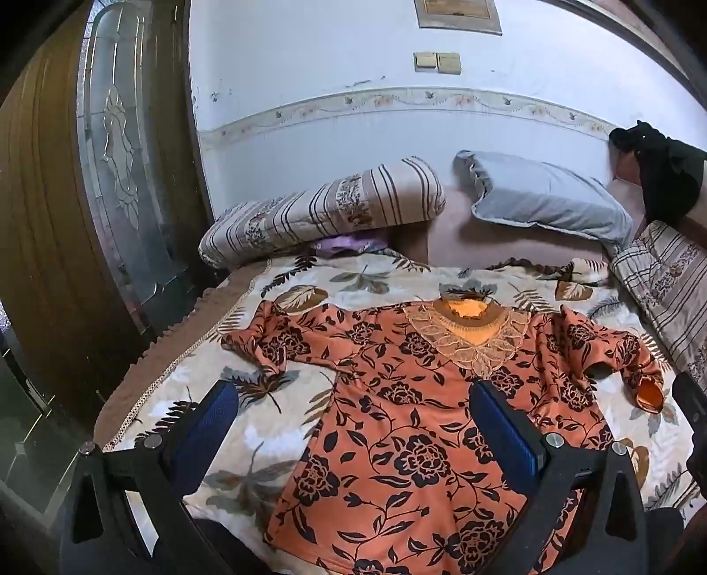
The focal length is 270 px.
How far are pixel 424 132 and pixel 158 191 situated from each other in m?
1.044

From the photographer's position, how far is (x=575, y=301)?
0.549 m

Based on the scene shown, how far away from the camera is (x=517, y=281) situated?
2.113ft

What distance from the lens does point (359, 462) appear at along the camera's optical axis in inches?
11.86

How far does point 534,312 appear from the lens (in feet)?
1.671

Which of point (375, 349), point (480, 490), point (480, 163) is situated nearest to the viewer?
point (480, 490)

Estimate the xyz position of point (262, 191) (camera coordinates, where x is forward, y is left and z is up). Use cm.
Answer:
(109.2, 40.2, 50.2)

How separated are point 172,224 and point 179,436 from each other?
1142mm

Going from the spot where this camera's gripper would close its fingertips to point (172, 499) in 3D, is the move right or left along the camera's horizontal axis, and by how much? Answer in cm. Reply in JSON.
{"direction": "left", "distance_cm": 4.4}

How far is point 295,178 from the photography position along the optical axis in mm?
1031

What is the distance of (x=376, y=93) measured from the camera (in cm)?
78.1

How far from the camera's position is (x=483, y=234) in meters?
0.699

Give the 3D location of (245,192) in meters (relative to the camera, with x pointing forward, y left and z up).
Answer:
(1.109, 0.492, 0.515)

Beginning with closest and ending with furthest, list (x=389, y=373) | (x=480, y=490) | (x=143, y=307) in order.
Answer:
(x=480, y=490) < (x=389, y=373) < (x=143, y=307)

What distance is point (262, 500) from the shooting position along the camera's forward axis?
0.835ft

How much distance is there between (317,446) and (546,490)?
0.321 meters

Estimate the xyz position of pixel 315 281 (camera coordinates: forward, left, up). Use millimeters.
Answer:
(718, 100, 62)

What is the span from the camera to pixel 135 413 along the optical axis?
353mm

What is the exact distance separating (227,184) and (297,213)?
0.711 metres

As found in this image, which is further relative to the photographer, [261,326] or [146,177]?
[146,177]

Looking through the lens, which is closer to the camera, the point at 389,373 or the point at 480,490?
the point at 480,490

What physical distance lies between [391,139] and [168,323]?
1.126 meters

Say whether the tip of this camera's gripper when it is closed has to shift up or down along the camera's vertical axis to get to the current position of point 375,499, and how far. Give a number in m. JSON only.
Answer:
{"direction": "down", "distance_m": 0.191}

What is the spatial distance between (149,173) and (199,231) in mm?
383

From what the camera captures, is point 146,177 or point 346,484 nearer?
point 346,484

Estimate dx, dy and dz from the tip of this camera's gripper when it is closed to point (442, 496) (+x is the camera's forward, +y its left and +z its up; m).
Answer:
(0.109, -0.103, -0.183)

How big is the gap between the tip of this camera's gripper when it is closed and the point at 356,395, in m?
0.274
